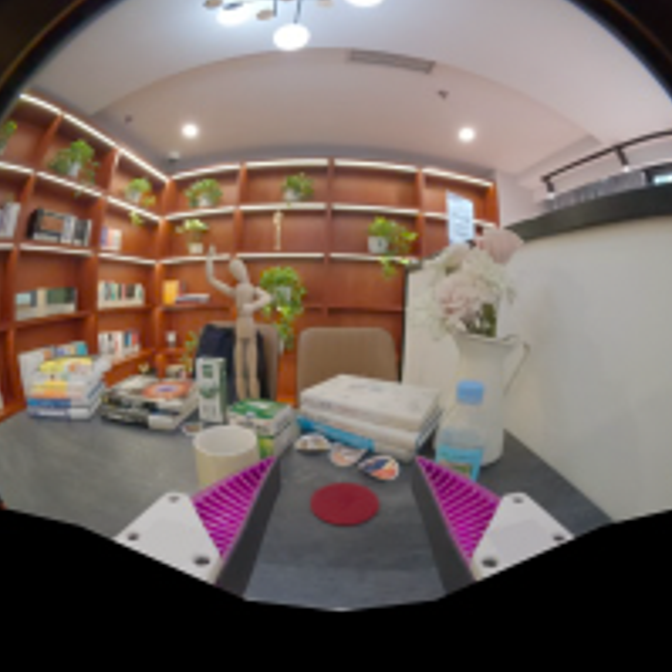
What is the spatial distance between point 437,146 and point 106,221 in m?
2.795

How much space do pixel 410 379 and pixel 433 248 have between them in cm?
157.0

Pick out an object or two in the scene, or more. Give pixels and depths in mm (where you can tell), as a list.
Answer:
- white rectangular box (369, 410): 479 mm
- clear plastic water bottle (467, 427)
- small red disc (346, 501): 338 mm
- pale cup (224, 450)

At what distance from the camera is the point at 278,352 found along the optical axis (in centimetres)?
121.2

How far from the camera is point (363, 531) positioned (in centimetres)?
28.3

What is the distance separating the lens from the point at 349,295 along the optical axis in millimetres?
2496

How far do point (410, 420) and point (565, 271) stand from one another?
1.170 feet

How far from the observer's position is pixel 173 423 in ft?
1.619

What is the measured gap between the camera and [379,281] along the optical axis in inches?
97.78

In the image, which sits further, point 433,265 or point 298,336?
point 298,336

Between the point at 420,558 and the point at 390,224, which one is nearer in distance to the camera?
the point at 420,558

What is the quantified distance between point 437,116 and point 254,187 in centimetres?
166.9

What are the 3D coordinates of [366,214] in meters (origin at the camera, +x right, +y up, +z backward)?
(0.260, 1.064, -2.421)

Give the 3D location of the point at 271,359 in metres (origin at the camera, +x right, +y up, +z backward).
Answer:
(-0.266, -0.097, -1.202)

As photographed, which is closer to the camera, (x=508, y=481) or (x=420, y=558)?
(x=420, y=558)

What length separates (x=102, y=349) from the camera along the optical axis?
5.624 feet

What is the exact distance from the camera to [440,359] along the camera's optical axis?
969 millimetres

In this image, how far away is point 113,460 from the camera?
34.9cm
